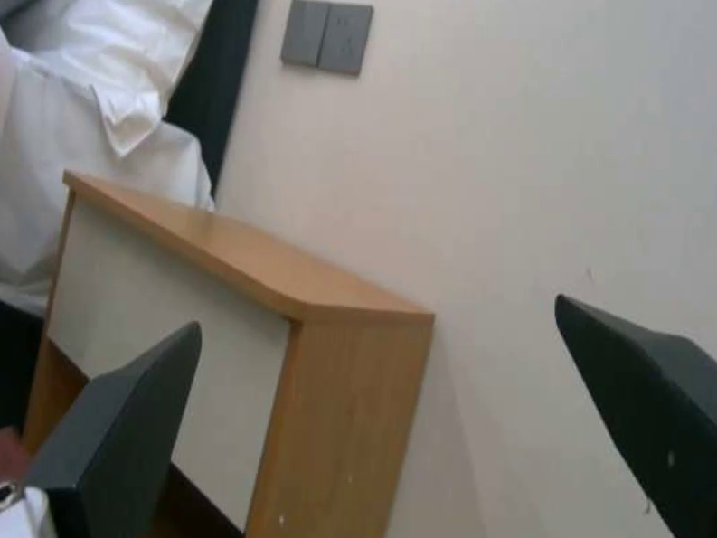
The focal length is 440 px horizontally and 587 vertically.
Operator: Please tell me the depth of the point at (265,101) as seen from the camera. In centimeters, please. No need to be exact.
Robot: 83cm
Operator: How far does the camera sit from the point at (341,73) in centimeters? No need to be exact.
Robot: 75cm
Operator: Is the camera closer to the point at (271,460) than to the point at (344,205)? Reply YES or NO.
Robot: YES
Operator: Camera-to-point at (249,451) range in centimeters? No need to be exact.
Robot: 38cm
Operator: Need depth of the point at (599,509) from the camera. In centimeters, please. No need to be exact.
Robot: 53cm
Operator: distance camera the point at (485,296)
In centimeters, please. No need to be exact.
Robot: 61cm
